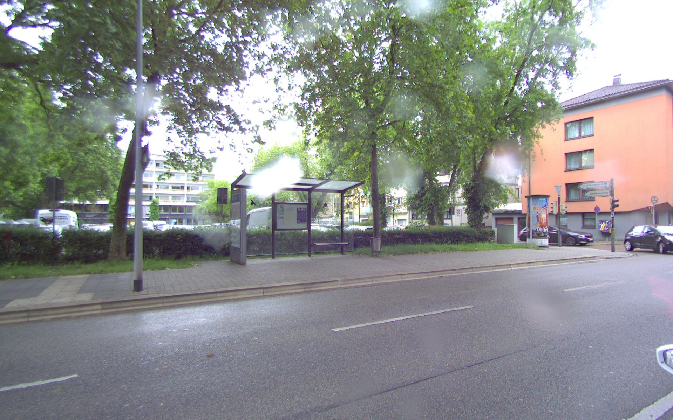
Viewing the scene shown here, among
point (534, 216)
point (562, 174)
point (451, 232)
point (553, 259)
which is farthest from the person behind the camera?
point (562, 174)

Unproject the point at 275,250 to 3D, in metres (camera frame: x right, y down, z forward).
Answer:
(-2.74, 1.56, 14.86)

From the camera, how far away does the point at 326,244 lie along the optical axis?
16.5 meters

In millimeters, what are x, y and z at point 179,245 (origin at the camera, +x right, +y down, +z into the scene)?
(-5913, 1159, 12793)

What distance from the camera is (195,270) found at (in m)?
9.19

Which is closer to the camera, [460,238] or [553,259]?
[553,259]

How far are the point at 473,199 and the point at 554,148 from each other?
17.8 meters

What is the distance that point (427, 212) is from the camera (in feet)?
86.2

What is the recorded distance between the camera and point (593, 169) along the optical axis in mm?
30513

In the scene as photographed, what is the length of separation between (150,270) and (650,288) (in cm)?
1198

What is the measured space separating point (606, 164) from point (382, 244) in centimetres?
2605

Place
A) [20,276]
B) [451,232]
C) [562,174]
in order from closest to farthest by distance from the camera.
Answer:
[20,276], [451,232], [562,174]

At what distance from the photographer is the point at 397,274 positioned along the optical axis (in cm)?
963

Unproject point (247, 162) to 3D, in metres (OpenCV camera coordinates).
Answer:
(-12.35, -6.51, 46.46)

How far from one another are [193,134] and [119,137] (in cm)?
918

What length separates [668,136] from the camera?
27639mm

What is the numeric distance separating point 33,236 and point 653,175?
38.1 meters

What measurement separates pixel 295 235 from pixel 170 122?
7262 mm

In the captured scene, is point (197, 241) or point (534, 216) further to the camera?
point (534, 216)

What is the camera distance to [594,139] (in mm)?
30427

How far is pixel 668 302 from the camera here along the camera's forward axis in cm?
628

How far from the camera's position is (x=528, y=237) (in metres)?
22.2

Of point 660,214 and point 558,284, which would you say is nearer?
point 558,284
